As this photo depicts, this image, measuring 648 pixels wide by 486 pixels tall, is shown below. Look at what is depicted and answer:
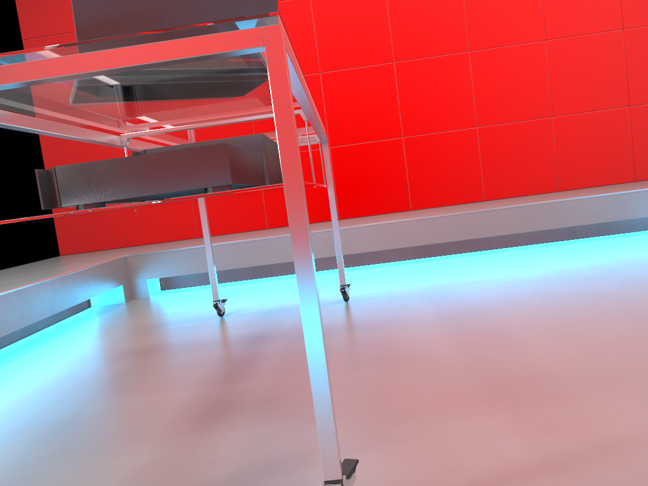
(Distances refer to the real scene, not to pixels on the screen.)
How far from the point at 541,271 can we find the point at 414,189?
5.05ft

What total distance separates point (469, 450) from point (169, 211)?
3303 millimetres

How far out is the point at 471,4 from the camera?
369 cm

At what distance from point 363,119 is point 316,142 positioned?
1661mm

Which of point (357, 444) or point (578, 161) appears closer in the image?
point (357, 444)

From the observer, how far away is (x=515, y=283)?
7.30ft

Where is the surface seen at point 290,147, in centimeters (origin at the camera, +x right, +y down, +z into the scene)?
(-4, -12, 71)

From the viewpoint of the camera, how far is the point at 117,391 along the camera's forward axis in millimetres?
1516

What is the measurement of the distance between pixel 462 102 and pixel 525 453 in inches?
125

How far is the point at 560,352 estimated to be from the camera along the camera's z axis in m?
1.36

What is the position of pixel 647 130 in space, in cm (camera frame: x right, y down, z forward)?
(214, -75, 372)

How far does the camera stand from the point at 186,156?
1035 mm

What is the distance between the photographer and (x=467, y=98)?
148 inches

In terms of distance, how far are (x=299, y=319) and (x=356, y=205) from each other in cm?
187

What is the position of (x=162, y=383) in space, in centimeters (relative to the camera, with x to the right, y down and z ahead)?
(-44, 38, 153)

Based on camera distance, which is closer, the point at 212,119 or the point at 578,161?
the point at 212,119

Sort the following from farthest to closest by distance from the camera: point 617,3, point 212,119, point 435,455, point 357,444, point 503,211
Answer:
point 617,3 > point 503,211 > point 212,119 > point 357,444 > point 435,455

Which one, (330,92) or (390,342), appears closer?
(390,342)

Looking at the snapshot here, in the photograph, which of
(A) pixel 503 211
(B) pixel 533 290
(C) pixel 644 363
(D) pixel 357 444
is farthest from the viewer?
(A) pixel 503 211

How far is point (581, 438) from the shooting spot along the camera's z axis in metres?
0.93

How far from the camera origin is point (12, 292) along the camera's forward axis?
6.84 ft

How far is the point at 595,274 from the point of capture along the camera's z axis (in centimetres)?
220

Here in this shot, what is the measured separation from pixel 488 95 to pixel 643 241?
1.43 m
